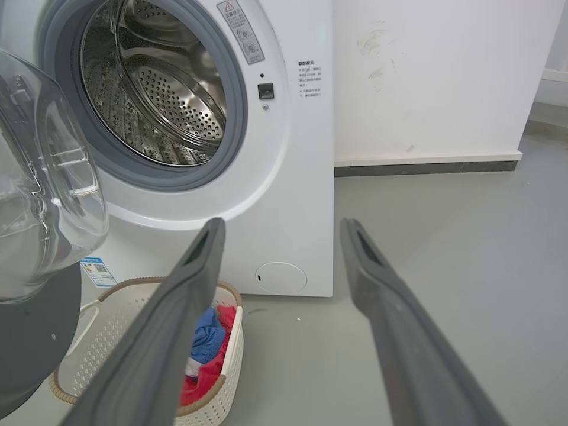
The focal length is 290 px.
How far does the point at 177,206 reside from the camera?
0.57 metres

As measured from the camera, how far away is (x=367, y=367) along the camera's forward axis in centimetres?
56.6

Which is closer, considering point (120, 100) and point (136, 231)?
point (136, 231)

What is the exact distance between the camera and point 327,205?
0.51 metres

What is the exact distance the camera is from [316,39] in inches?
14.18

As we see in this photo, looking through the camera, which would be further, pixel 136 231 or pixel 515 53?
pixel 515 53

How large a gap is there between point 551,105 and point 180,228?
1767 millimetres

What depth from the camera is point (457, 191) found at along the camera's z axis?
0.99 meters

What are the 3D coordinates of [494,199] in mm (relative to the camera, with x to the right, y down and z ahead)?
(675, -43, 944)

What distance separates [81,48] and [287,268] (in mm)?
545

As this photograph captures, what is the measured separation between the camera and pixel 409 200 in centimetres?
98.6

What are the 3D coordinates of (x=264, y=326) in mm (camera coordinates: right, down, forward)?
(-46, 255, 656)

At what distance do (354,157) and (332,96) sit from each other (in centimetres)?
70.6

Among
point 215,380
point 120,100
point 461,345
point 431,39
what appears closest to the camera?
point 215,380

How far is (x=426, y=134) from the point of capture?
1.01 metres

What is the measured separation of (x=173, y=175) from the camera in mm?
535

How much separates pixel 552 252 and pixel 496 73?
54.6 centimetres

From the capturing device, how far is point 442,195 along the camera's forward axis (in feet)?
3.24

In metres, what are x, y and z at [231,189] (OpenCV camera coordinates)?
(-0.098, -0.043, 0.532)

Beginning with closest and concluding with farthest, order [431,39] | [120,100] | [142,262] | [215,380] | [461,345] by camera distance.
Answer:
[215,380] < [461,345] < [142,262] < [120,100] < [431,39]

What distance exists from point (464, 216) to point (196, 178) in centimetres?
80.0

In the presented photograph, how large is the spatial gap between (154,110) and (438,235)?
2.917 ft
